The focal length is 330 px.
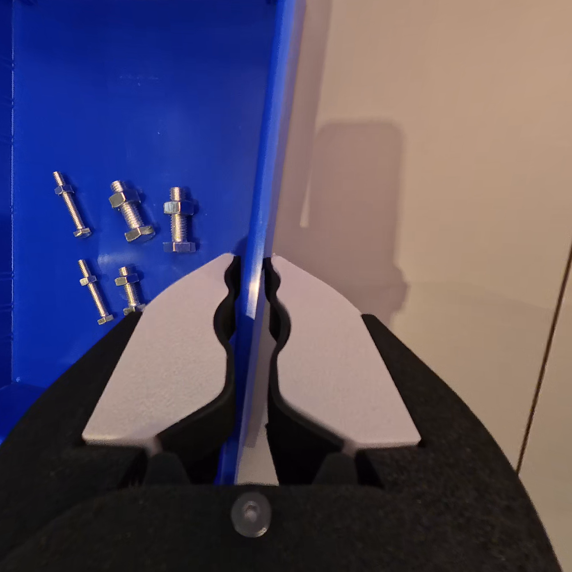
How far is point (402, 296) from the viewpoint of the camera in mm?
193

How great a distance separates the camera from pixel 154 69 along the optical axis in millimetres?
187

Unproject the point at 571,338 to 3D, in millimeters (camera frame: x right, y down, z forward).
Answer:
(165, 31, 214)

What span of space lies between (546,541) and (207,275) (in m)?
0.09

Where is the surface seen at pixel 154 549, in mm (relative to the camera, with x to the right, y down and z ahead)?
(-18, 36, 43)

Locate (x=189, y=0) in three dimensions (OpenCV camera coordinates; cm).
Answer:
(-5.6, -16.1, 18.0)

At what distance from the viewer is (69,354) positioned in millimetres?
219

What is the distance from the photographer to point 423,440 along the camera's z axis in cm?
6.6

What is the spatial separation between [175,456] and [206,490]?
0.01 meters

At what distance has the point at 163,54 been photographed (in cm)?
18.5

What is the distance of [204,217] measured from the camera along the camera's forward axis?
0.644ft

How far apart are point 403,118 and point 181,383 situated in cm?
17.6

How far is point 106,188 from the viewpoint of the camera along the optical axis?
20.0 centimetres

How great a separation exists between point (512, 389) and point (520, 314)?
0.04 m

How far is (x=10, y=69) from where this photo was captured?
0.632 feet

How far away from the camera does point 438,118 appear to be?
0.585ft

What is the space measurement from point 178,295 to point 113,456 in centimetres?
5.0
